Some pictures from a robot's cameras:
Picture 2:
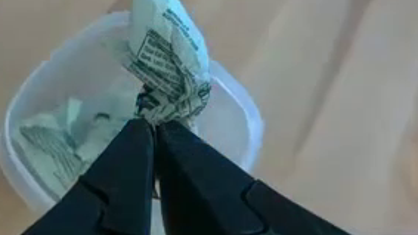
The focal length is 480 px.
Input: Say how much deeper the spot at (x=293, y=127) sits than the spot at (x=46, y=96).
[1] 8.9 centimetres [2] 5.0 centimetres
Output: [1] 8.9 centimetres
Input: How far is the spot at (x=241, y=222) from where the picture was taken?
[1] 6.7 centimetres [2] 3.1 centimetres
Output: [1] 6.7 centimetres
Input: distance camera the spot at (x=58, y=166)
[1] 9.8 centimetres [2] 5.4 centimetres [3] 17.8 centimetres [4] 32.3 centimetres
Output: [3] 17.8 centimetres
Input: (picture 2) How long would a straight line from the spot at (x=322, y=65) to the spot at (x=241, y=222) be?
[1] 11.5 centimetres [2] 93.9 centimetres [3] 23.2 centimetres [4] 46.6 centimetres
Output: [3] 23.2 centimetres
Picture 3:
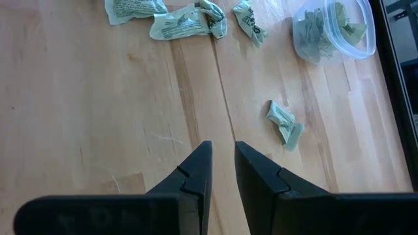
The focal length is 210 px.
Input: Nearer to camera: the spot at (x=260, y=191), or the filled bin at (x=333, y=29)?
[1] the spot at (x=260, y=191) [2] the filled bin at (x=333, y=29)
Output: [1] the spot at (x=260, y=191)
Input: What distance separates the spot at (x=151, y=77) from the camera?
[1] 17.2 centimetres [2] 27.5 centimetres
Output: [1] 17.2 centimetres
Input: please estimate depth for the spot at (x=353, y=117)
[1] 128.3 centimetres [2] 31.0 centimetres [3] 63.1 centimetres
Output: [2] 31.0 centimetres
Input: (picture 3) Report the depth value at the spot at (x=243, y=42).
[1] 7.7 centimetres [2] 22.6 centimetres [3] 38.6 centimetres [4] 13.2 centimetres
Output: [2] 22.6 centimetres
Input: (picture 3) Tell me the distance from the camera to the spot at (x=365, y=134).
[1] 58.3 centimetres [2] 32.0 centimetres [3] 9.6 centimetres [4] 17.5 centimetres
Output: [2] 32.0 centimetres
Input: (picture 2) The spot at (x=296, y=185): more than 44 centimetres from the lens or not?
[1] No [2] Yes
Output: [1] No
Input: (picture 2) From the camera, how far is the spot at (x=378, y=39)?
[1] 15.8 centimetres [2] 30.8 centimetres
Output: [2] 30.8 centimetres
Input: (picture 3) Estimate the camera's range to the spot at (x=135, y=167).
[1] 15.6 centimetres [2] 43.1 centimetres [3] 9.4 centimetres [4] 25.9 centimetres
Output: [1] 15.6 centimetres
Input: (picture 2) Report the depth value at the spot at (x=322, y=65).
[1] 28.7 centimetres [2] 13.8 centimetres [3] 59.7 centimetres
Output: [1] 28.7 centimetres
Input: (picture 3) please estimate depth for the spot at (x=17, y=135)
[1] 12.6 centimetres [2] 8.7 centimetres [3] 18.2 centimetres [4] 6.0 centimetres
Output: [1] 12.6 centimetres
